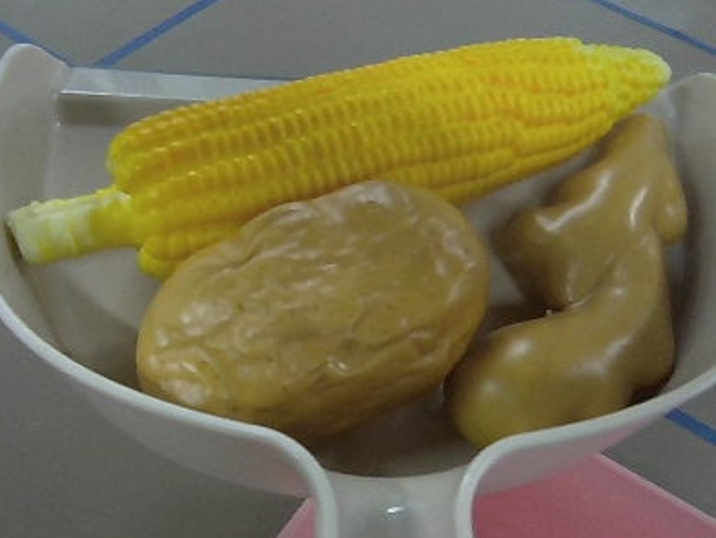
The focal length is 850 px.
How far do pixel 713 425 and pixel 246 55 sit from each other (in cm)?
42.6

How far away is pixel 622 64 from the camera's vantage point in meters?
0.254

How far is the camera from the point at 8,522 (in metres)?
0.393

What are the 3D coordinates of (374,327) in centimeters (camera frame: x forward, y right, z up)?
(19.5, 0.4, -1.3)

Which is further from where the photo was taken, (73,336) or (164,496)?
(164,496)

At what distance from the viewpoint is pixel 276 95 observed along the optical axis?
0.234 meters

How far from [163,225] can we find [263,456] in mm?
80

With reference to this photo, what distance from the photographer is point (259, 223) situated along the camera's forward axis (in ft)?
0.682

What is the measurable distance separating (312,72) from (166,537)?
0.391m

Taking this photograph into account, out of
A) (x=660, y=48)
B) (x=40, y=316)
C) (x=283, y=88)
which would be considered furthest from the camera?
(x=660, y=48)

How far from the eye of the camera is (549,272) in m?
0.230

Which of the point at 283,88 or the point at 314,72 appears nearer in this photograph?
the point at 283,88

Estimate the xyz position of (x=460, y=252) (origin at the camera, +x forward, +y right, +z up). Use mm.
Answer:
(206, 25, 4)

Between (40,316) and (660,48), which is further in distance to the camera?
(660,48)

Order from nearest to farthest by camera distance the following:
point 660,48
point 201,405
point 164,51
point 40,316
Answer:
1. point 201,405
2. point 40,316
3. point 164,51
4. point 660,48

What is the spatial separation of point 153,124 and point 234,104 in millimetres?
22

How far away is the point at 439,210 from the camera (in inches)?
8.33

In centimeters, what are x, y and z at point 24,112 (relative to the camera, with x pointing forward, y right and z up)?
(23.4, -9.1, 4.3)

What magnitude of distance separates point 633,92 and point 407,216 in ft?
0.299

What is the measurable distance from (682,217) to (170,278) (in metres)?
0.143

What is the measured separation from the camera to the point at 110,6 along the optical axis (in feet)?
2.248

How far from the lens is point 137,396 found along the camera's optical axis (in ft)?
0.538

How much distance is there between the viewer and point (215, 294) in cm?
19.8
